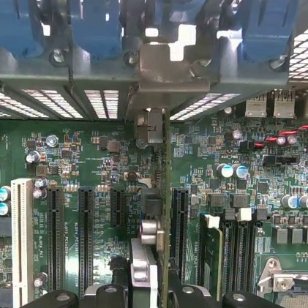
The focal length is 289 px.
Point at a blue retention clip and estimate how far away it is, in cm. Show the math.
Position in the image: (95, 23)
Edge pixels: (71, 28), (121, 26)
Apparent size = √((121 - 71)² + (28 - 26)²) = 50 px
Physical size ≈ 1.2 cm
Distance = focal length · physical size / apparent size = 289 · 1.2 / 50 = 6.9 cm
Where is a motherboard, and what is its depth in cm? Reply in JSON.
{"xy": [83, 171], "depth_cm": 18.9}
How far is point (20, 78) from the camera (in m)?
0.080
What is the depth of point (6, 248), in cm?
19.1
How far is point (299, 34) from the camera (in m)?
0.096
